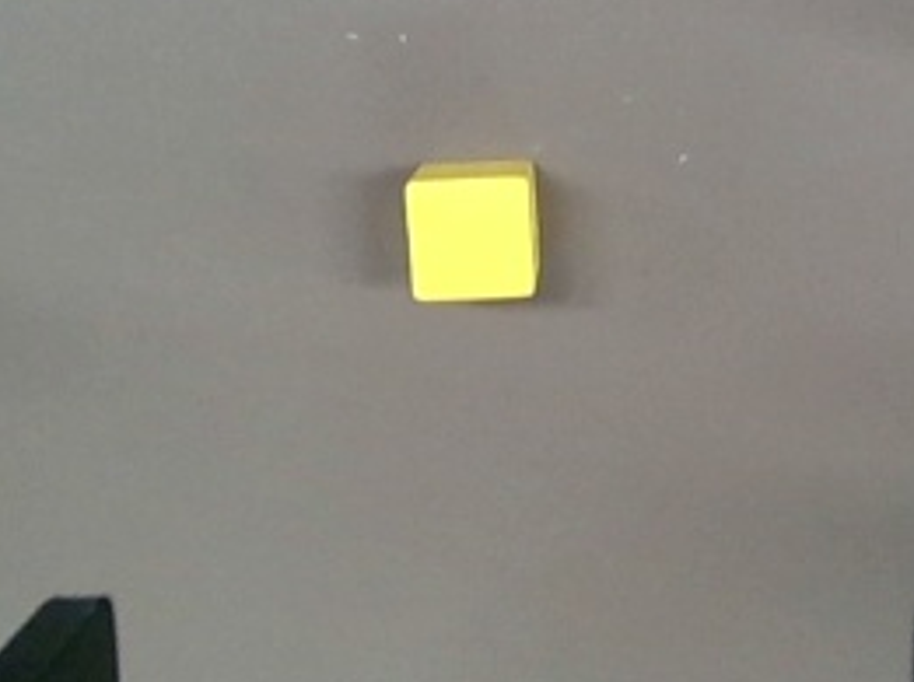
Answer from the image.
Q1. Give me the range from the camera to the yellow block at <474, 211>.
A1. about 21.4in

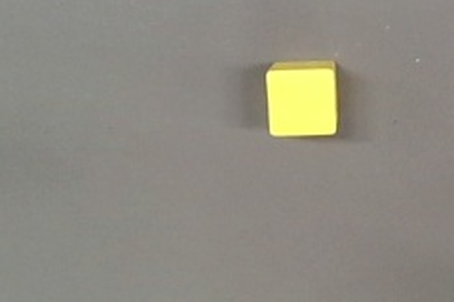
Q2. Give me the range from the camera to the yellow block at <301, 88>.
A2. about 21.3in

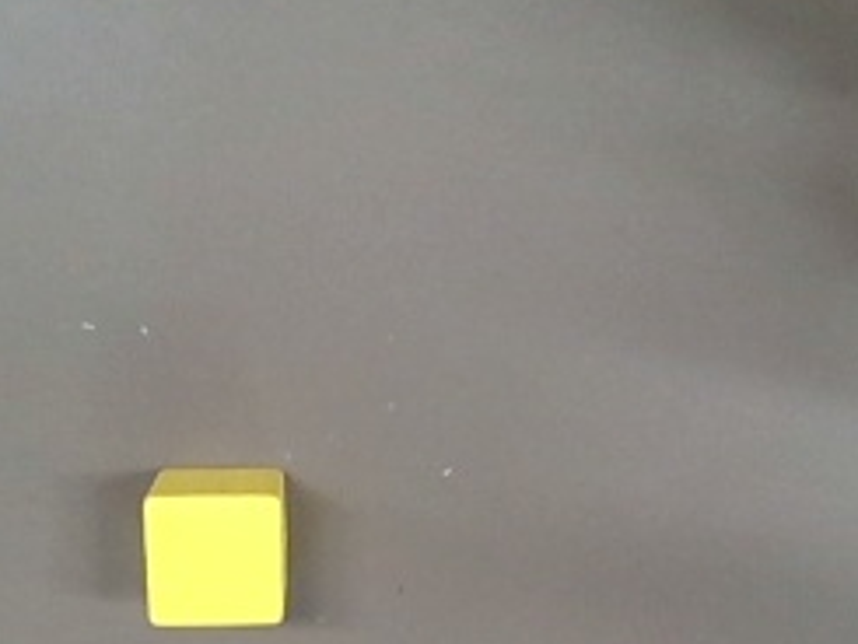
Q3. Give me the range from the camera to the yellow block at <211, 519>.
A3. about 19.4in

